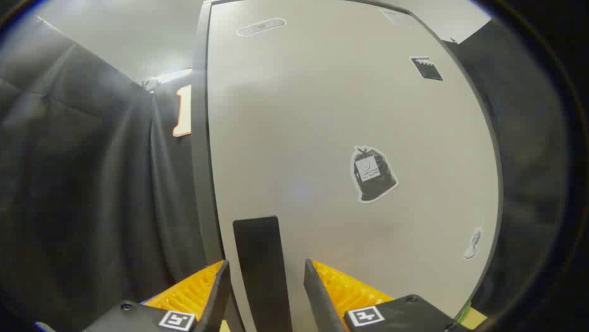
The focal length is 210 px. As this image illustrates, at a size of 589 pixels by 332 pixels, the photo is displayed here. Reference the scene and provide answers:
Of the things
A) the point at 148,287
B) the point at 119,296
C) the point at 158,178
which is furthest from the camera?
the point at 158,178

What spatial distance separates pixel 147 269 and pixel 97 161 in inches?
20.26

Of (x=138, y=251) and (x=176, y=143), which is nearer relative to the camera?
(x=138, y=251)

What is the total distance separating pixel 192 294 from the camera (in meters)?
0.075

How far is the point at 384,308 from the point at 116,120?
2.982 ft

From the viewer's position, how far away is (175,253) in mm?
687

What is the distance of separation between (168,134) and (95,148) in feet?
1.143

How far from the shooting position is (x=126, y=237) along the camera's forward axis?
1.703ft

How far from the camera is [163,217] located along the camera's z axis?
705 mm

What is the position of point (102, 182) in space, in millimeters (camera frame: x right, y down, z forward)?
(-646, 50, 474)

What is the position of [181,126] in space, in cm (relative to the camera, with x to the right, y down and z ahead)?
(-46.9, -20.2, 76.3)

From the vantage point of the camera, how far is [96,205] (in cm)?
42.6

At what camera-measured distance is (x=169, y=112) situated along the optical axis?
0.783 m

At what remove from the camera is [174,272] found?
668 millimetres

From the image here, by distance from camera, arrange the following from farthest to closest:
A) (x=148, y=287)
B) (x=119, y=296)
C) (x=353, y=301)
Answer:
(x=148, y=287)
(x=119, y=296)
(x=353, y=301)

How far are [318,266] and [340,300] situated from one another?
0.042 meters

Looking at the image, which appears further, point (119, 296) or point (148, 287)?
point (148, 287)

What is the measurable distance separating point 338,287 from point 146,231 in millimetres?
843

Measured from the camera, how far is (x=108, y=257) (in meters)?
0.404

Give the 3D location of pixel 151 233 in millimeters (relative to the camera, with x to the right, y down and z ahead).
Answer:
(-580, 312, 652)

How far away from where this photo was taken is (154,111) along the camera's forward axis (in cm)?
78.0

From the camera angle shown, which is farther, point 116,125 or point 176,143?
point 176,143

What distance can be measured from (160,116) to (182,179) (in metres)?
0.367
